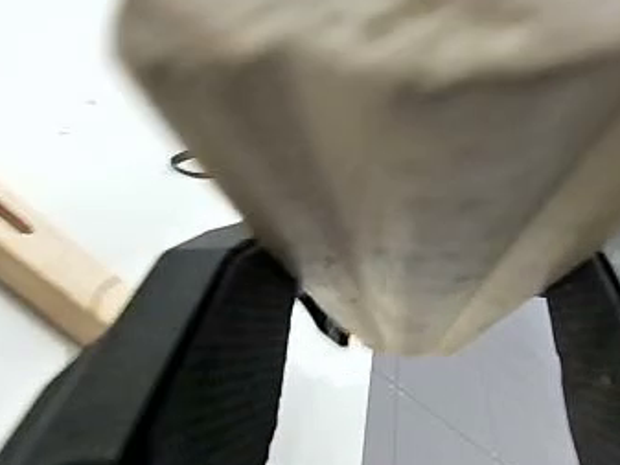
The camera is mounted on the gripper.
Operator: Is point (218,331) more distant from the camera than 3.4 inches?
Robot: No.
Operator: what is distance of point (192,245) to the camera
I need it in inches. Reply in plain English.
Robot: Roughly 3.1 inches from the viewpoint.
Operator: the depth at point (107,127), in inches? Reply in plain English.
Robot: I'd say 18.1 inches.
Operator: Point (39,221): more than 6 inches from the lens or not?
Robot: Yes.
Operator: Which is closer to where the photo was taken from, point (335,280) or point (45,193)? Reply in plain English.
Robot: It's point (335,280).
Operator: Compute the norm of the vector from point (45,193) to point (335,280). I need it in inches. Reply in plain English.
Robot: About 12.9 inches.
